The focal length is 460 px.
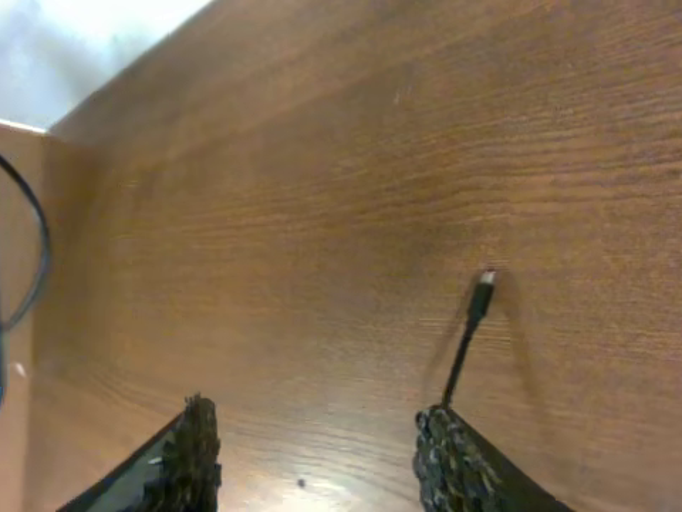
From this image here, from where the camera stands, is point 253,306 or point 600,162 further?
point 253,306

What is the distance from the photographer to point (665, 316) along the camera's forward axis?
19.2 centimetres

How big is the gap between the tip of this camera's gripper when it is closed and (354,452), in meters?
0.22

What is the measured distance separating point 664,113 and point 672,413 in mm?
124

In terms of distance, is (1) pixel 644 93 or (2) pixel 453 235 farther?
(2) pixel 453 235

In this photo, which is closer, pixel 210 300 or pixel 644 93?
pixel 644 93

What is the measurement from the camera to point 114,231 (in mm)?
569

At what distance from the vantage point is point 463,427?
0.263ft

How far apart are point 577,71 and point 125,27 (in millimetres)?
488

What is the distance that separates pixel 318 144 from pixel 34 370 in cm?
69.7

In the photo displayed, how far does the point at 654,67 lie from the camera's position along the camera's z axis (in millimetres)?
202

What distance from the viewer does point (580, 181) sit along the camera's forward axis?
0.22 meters

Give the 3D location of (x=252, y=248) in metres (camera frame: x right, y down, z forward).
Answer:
(-0.074, -0.006, 0.378)

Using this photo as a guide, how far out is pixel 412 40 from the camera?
0.946ft

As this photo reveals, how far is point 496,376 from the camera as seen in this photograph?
237 mm

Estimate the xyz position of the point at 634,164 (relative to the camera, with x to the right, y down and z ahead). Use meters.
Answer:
(0.128, -0.040, 0.204)

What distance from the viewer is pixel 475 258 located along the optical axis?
249mm

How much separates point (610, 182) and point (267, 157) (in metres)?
0.25

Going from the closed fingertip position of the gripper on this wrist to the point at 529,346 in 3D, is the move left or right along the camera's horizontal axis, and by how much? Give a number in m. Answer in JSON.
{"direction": "right", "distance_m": 0.095}

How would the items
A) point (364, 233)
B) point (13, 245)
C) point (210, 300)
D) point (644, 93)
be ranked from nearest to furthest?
point (644, 93)
point (364, 233)
point (210, 300)
point (13, 245)

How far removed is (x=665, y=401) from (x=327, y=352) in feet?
0.61

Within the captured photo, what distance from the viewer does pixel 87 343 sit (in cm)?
60.2

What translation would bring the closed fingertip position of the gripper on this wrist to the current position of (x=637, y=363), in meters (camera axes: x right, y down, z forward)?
(0.128, 0.011, 0.103)

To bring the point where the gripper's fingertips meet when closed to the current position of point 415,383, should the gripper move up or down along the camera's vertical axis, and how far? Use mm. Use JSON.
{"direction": "down", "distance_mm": 39}

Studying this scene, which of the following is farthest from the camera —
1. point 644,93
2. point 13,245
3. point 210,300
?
point 13,245

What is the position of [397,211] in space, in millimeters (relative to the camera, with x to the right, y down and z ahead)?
(34, -27, 285)

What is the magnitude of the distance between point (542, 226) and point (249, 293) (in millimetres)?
233
